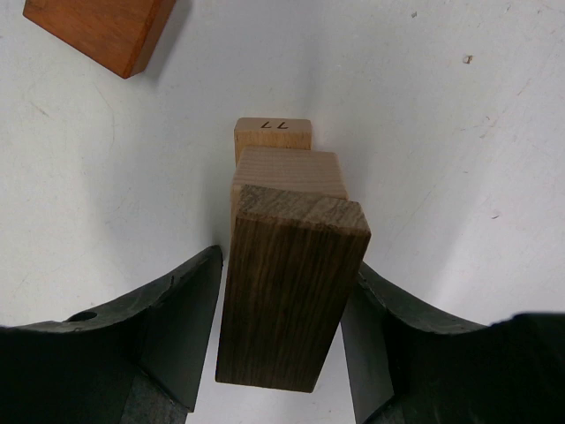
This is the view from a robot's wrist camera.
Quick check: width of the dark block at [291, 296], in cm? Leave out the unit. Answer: 2.9
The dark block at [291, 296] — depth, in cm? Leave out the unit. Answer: 8.3
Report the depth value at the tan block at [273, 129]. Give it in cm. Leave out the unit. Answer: 11.0
